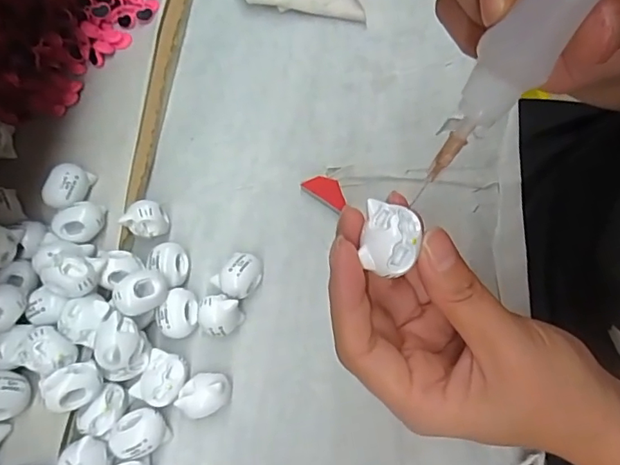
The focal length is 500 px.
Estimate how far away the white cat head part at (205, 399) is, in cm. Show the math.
Edge pixels: (175, 400), (228, 400)
Real size ~ 2.7 cm
Size in pixels = 228 - 175 = 53 px
Depth = focal length * real size / size in pixels = 500 * 2.7 / 53 = 25.5 cm
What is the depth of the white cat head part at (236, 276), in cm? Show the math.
Edge pixels: (257, 257), (223, 293)
Real size ~ 2.8 cm
Size in pixels = sqrt((257 - 223)**2 + (293 - 257)**2) = 50 px
Depth = focal length * real size / size in pixels = 500 * 2.8 / 50 = 28.0 cm
